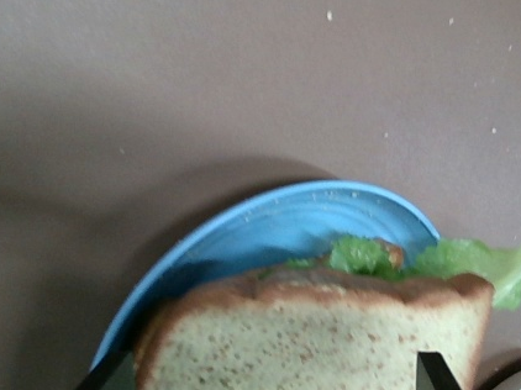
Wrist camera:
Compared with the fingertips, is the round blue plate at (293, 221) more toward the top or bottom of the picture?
top

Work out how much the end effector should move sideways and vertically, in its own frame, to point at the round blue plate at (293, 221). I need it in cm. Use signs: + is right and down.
0.4, -3.8

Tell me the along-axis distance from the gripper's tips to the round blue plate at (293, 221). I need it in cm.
6.3

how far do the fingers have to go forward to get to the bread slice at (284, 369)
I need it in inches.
1.0

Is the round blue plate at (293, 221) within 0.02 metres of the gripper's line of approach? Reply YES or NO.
NO

